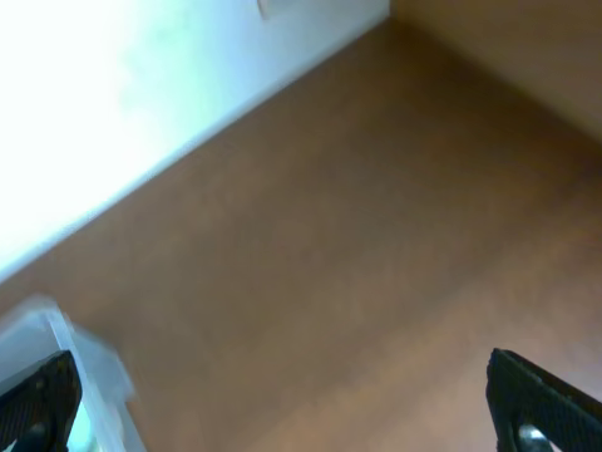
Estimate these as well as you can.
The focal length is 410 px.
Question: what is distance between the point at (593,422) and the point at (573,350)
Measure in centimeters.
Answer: about 44.0 cm

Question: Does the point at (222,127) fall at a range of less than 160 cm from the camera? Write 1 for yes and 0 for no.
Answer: 1

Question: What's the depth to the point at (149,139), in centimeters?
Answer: about 59.3 cm

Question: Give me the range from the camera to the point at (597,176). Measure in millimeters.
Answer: about 509 mm

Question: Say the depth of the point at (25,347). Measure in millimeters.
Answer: about 427 mm

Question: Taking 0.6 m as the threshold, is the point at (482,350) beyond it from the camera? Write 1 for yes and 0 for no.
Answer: 0

